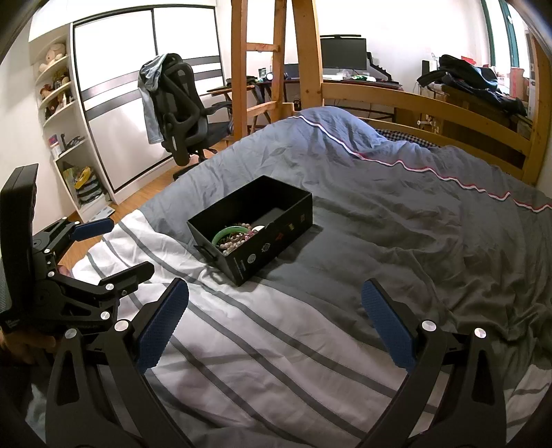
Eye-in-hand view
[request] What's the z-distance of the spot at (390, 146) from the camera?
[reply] approximately 53.7 cm
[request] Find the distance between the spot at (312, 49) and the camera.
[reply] approximately 64.0 cm
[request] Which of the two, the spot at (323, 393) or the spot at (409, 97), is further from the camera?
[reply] the spot at (409, 97)
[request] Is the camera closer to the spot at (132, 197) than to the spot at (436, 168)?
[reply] no
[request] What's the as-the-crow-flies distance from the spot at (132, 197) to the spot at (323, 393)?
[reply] approximately 207.7 cm
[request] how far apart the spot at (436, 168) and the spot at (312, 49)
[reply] approximately 65.5 cm
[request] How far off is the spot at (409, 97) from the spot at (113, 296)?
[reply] approximately 93.7 cm
